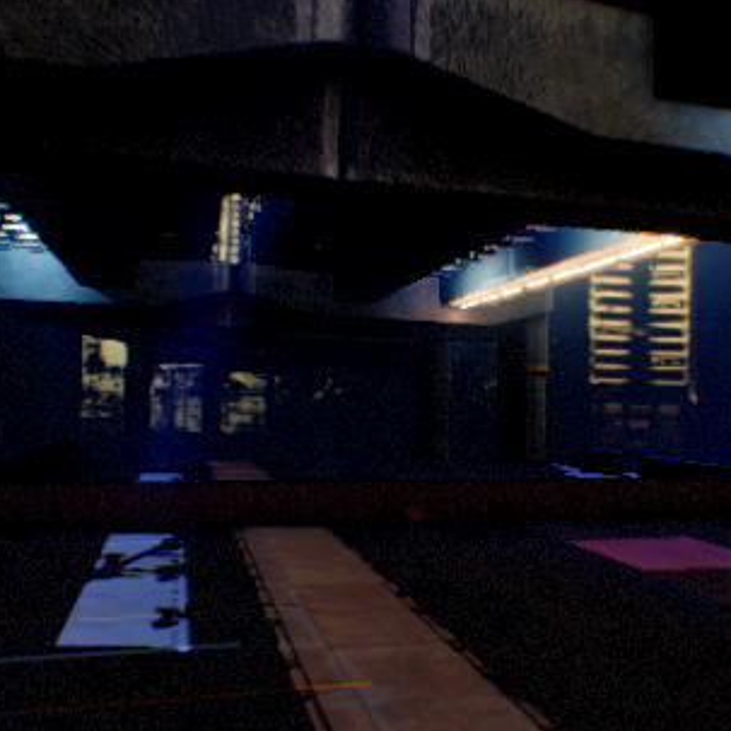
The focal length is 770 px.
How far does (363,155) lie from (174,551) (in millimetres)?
7855

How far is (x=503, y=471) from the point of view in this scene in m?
32.1

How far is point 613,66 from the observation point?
37.6ft

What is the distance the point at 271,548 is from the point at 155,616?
4.71m

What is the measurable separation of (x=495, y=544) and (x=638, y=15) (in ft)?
32.4

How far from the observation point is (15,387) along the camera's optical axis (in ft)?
230

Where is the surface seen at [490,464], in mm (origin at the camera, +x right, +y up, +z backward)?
(5978, -4657, -35881)

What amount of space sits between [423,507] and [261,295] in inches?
790

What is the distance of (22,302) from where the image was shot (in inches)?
1381

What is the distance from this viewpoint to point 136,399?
7985cm

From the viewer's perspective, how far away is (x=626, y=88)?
11.5m

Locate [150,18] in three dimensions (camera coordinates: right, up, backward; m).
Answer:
(-2.68, 4.39, -9.96)

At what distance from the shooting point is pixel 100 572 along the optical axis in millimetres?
12543

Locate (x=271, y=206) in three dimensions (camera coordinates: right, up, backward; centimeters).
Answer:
(-374, 649, -3185)

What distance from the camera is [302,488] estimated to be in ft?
58.0

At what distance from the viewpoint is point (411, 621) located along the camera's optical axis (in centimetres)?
994

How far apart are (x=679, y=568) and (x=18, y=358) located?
6753cm
